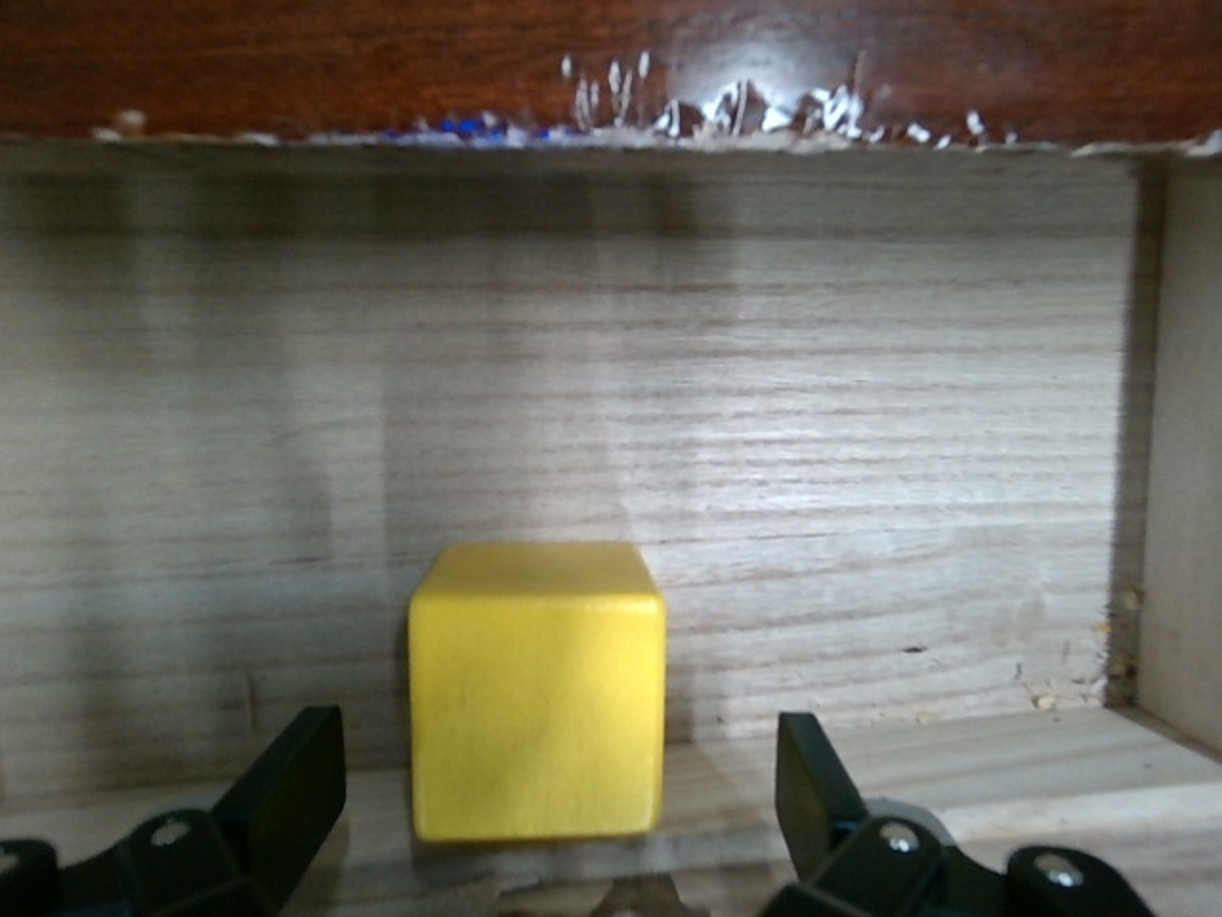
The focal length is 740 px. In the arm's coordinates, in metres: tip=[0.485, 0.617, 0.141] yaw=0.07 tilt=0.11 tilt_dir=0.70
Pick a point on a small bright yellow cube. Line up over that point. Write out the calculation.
Small bright yellow cube: at (539, 686)
Where the gripper would land: (567, 730)
Offset right in the image: about -0.006 m
Offset up in the image: about 0.016 m
Image right, in the arm's axes = (cos(yaw), sin(yaw)) = (cos(0.07), sin(0.07)) = (0.998, 0.070)
Image up, in the arm's axes = (-sin(yaw), cos(yaw)) = (-0.070, 0.998)
Move = offset right * image right + offset up * image up = -0.006 * (0.998, 0.070) + 0.016 * (-0.070, 0.998) = (-0.007, 0.016) m
Goal = tip + move = (0.485, 0.617) + (-0.007, 0.016) = (0.478, 0.633) m
Length of the move = sqrt((-0.007)^2 + 0.016^2) = 0.017 m
Lined up before moving (within 0.02 m)? 0.017 < 0.02, so yes
